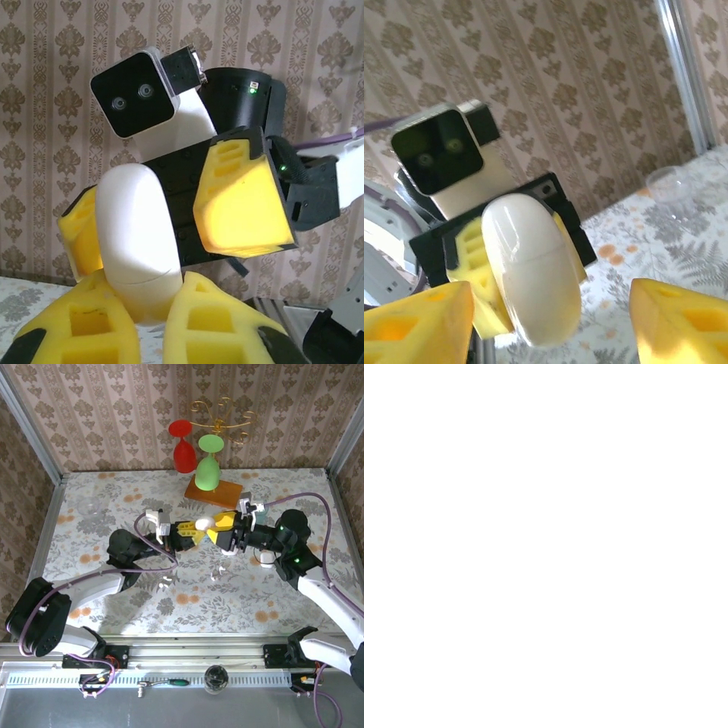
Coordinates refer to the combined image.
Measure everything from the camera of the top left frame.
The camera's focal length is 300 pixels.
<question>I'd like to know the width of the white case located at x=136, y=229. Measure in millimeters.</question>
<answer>approximately 20 mm</answer>
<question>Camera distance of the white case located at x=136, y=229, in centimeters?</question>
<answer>approximately 7.4 cm</answer>
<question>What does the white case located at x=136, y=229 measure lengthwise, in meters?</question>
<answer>approximately 0.043 m</answer>
